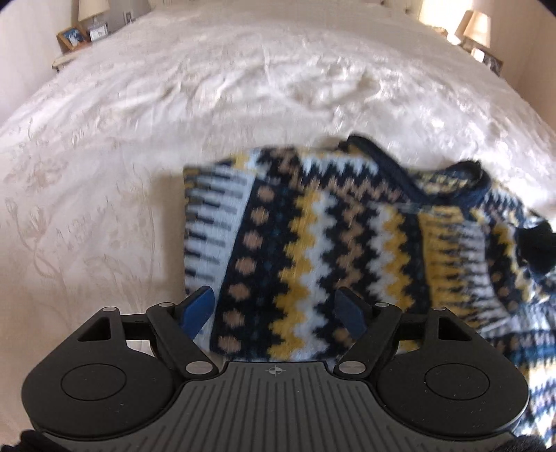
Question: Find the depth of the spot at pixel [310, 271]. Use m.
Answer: ~0.163 meters

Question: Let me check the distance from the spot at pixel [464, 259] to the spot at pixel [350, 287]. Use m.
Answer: ~0.109 meters

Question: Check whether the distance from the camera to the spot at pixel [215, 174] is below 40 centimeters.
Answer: yes

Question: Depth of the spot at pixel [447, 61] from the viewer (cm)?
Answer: ~56.5 centimeters

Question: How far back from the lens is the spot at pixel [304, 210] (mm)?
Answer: ~187 millimeters

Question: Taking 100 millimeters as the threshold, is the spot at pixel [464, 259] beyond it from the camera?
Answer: yes

